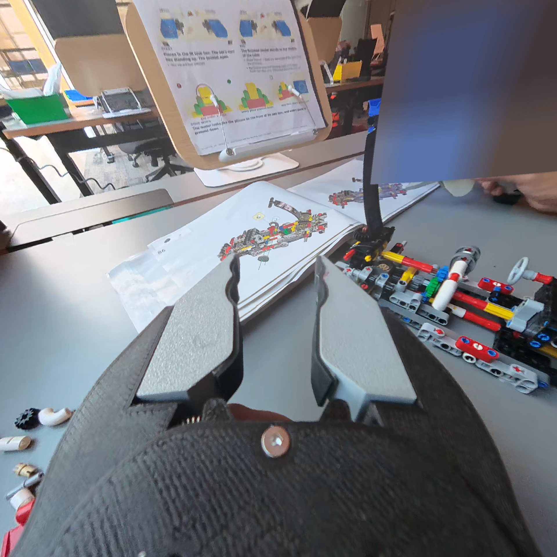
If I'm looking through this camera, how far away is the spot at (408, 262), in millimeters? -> 209
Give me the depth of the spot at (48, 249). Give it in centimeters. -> 34.6
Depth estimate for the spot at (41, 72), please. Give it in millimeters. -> 3928
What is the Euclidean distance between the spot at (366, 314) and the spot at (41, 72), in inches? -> 257.9
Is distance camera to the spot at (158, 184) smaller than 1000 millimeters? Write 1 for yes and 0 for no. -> 1
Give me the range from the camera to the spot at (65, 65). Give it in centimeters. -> 107.2
